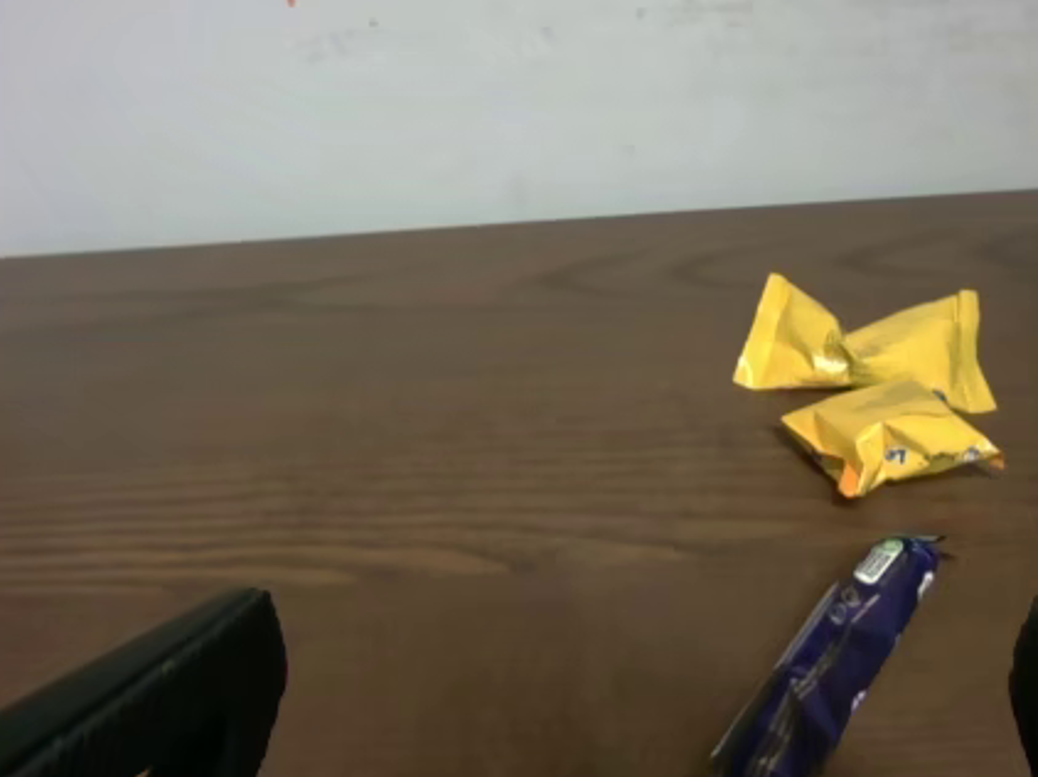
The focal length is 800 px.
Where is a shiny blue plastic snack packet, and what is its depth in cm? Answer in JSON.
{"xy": [785, 733], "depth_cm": 21.6}
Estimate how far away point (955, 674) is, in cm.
26.6
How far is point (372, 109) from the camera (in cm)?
56.6
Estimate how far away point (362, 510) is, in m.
0.346
